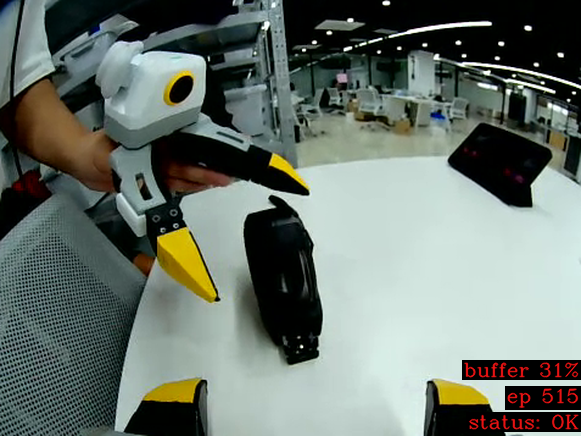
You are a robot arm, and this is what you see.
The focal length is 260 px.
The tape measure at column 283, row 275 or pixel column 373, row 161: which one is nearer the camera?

the tape measure at column 283, row 275

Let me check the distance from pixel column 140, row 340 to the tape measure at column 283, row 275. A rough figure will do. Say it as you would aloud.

seventeen centimetres

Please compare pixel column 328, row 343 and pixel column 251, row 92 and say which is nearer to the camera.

pixel column 328, row 343

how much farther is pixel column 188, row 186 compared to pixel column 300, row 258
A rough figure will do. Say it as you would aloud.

six centimetres

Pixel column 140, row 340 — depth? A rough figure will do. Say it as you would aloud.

twenty centimetres

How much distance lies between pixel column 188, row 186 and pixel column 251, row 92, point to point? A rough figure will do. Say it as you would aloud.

one hundred centimetres

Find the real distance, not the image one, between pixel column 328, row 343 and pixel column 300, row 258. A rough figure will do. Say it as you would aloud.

seven centimetres

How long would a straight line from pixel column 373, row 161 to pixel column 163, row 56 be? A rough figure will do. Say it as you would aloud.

forty-nine centimetres

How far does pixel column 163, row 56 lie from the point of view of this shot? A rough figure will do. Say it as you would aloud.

fourteen centimetres

